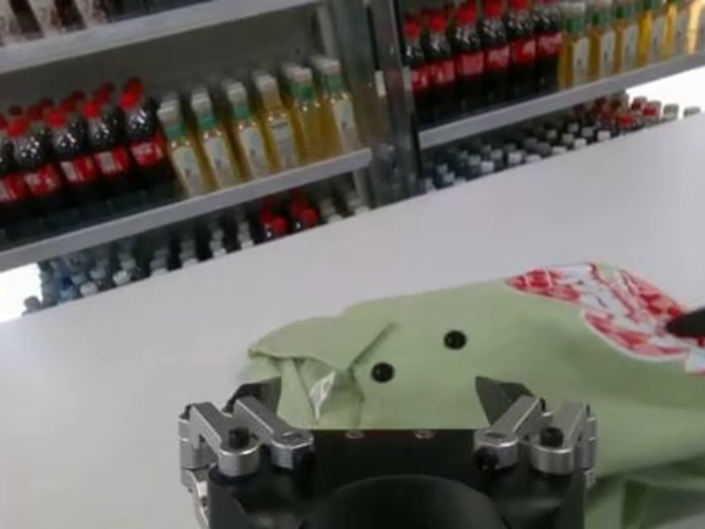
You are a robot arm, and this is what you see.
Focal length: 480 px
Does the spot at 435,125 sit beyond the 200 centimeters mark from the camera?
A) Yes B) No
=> B) No
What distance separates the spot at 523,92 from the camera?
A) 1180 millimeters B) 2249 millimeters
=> A) 1180 millimeters
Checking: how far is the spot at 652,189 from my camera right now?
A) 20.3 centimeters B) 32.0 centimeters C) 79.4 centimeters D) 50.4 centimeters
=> D) 50.4 centimeters
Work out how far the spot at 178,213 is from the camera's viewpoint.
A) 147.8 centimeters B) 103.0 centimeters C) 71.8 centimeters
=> B) 103.0 centimeters
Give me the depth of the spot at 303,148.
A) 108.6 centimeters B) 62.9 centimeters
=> A) 108.6 centimeters
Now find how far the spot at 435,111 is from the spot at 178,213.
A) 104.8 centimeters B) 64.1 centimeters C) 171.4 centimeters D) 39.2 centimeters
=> B) 64.1 centimeters
